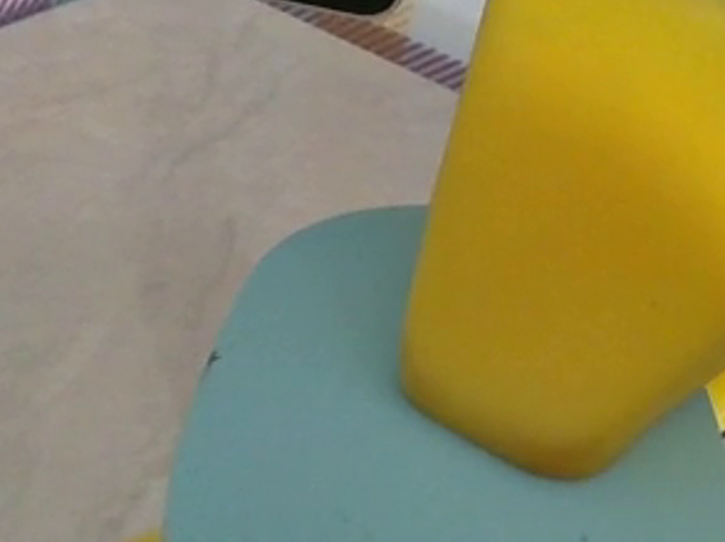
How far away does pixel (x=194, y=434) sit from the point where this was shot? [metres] 0.065m.
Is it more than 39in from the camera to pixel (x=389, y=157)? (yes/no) No.
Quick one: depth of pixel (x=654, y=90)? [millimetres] 61mm.
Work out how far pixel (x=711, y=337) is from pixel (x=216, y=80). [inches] 25.6in.
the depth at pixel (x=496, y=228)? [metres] 0.065m.
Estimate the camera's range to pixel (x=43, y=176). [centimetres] 56.9cm.
